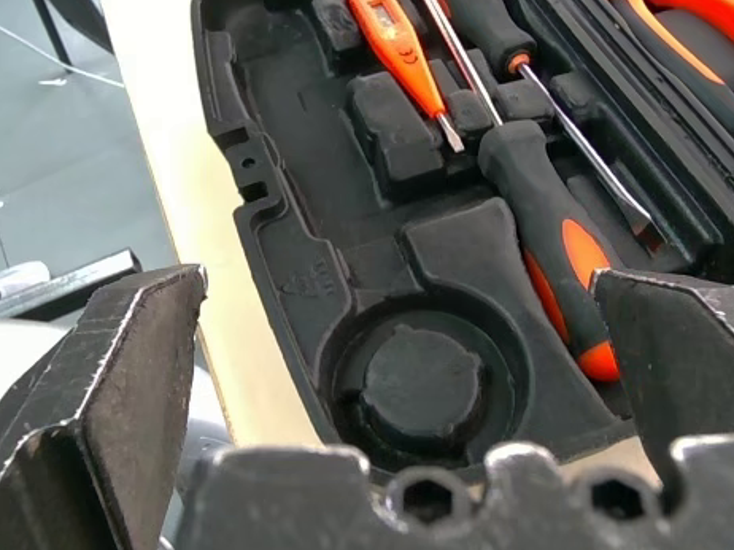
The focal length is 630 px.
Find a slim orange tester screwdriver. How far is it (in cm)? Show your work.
Location: (382, 16)
Edge pixels: (385, 65), (420, 45)
Apparent size = sqrt((420 - 385)**2 + (65 - 45)**2) = 40 px
True size ~ 1.5 cm
Depth = focal length * true size / apparent size = 630 * 1.5 / 40 = 23.6 cm
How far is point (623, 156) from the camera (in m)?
0.22
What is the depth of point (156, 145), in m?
0.26
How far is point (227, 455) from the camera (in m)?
0.05
